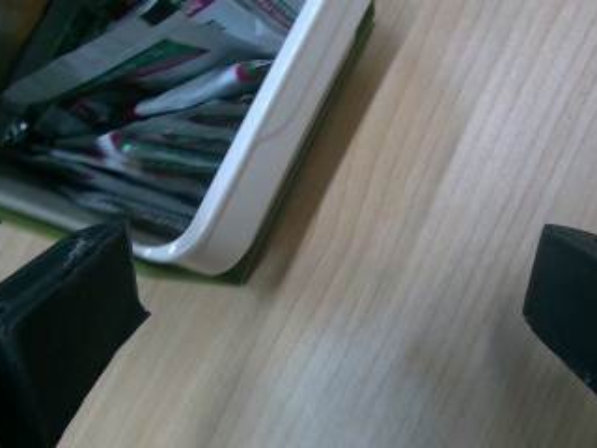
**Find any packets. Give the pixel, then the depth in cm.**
168,92, 14cm

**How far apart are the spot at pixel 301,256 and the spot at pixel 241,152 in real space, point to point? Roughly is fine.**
7cm

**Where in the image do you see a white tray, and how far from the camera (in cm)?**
271,131, 12cm

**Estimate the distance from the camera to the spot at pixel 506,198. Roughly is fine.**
13cm

